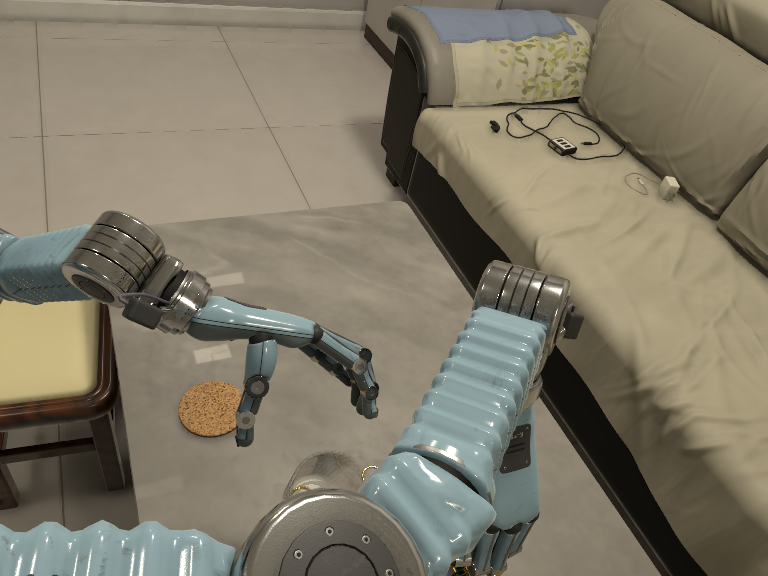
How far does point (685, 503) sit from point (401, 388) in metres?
0.63

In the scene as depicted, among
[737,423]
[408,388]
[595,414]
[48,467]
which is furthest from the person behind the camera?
[595,414]

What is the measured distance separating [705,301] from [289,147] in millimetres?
1560

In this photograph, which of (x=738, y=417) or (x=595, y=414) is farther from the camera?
(x=595, y=414)

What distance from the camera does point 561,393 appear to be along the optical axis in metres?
1.52

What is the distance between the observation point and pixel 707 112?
164.6 centimetres

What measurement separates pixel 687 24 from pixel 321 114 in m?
1.41

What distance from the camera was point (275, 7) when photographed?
3067mm

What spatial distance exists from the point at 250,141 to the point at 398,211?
3.755ft

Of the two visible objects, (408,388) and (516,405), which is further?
(408,388)

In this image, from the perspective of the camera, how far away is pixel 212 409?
0.91 meters

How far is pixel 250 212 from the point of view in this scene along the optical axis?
78.43 inches

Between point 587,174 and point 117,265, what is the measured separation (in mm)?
1488

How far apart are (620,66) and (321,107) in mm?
1248

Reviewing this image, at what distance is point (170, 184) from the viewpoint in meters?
2.02

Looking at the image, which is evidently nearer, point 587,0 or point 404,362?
point 404,362

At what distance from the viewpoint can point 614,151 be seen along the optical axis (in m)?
1.87

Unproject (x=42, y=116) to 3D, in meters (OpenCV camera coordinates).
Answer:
(-1.236, -0.621, 2.168)

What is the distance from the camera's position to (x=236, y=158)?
2204mm

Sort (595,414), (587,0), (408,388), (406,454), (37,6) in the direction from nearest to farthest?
(406,454), (408,388), (595,414), (587,0), (37,6)

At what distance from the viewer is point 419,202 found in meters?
2.06

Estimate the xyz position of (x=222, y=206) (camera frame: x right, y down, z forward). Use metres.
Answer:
(-0.536, -0.270, 1.988)

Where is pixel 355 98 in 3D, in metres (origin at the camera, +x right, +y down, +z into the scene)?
(-0.130, -0.861, 2.723)
